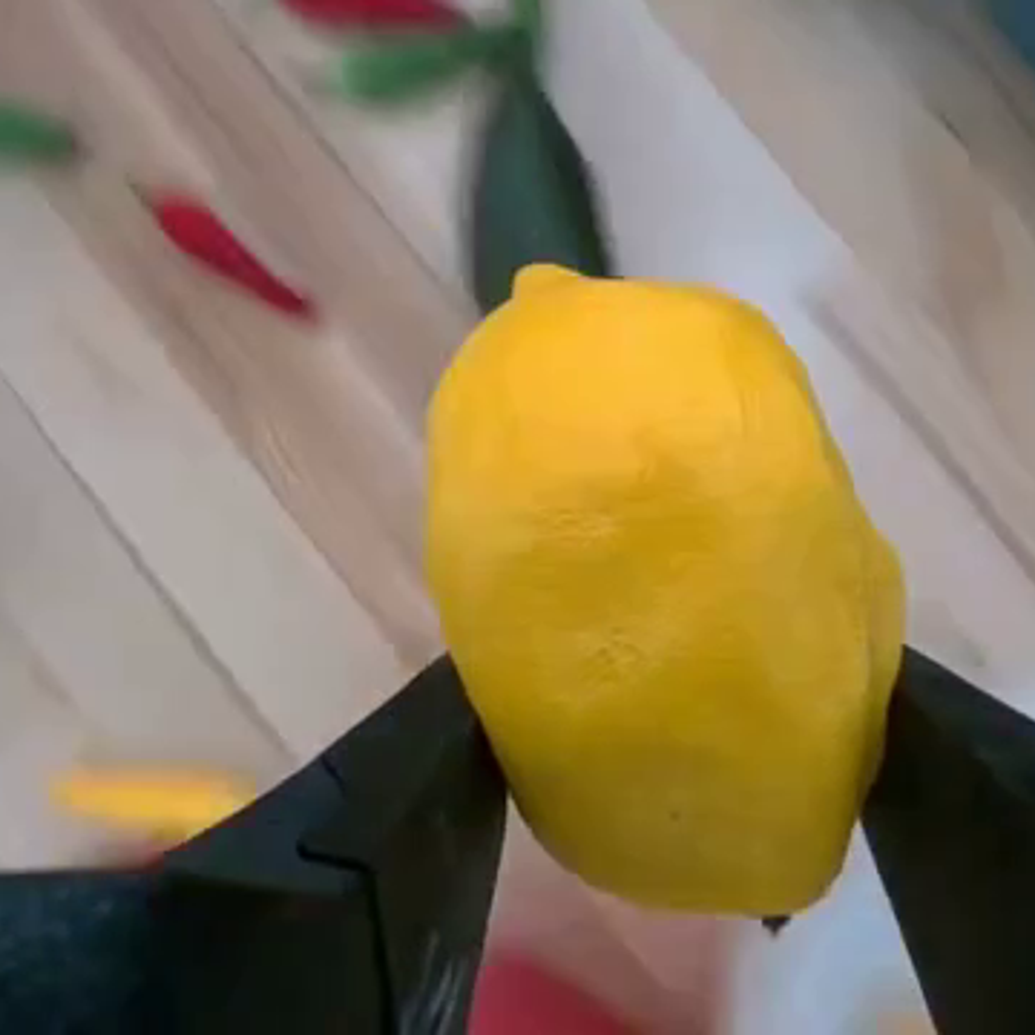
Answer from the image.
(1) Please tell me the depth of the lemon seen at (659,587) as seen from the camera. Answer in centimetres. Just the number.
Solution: 8.2
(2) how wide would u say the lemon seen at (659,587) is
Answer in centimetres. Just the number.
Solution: 4.6
